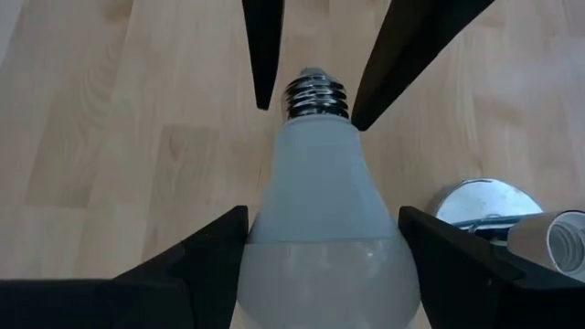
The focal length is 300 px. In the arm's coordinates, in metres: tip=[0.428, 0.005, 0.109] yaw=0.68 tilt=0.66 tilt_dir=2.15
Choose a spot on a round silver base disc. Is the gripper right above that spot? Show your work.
Round silver base disc: at (484, 197)
Where the gripper would land: (324, 215)
Error right in the picture ~ 0.141 m
Error up in the picture ~ 0.027 m
Picture right, in the arm's axes = (cos(yaw), sin(yaw)) = (cos(0.68), sin(0.68)) = (0.778, 0.629)
Picture up, in the arm's axes = (-sin(yaw), cos(yaw)) = (-0.629, 0.778)
Move = error right * picture right + error up * picture up = 0.141 * (0.778, 0.629) + 0.027 * (-0.629, 0.778) = (0.093, 0.110) m
New position = tip + move = (0.428, 0.005) + (0.093, 0.110) = (0.521, 0.115) m
Length of the move = sqrt(0.093**2 + 0.110**2) = 0.144 m
Lined up (within 0.02 m)? 0.144 >= 0.02, so no
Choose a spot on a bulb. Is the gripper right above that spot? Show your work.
Bulb: at (327, 270)
Where the gripper would land: (324, 215)
Error right in the picture ~ -0.004 m
Error up in the picture ~ -0.019 m
Picture right, in the arm's axes = (cos(yaw), sin(yaw)) = (cos(0.68), sin(0.68)) = (0.778, 0.629)
Picture up, in the arm's axes = (-sin(yaw), cos(yaw)) = (-0.629, 0.778)
Move = error right * picture right + error up * picture up = -0.004 * (0.778, 0.629) + (-0.019) * (-0.629, 0.778) = (0.009, -0.017) m
New position = tip + move = (0.428, 0.005) + (0.009, -0.017) = (0.437, -0.012) m
Length of the move = sqrt(0.009**2 + (-0.017)**2) = 0.019 m
Lined up (within 0.02 m)? 0.019 < 0.02, so yes
